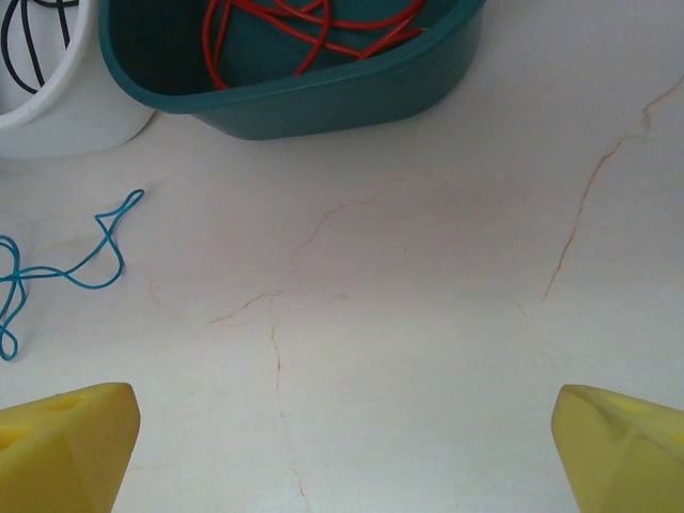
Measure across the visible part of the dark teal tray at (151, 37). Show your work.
Real span ≈ 14.7 cm
Opposite edges: (109, 70), (466, 70)
Apparent span = 466 - 109 = 357 px
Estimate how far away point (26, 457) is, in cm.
6.4
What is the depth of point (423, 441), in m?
0.18
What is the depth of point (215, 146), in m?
0.23
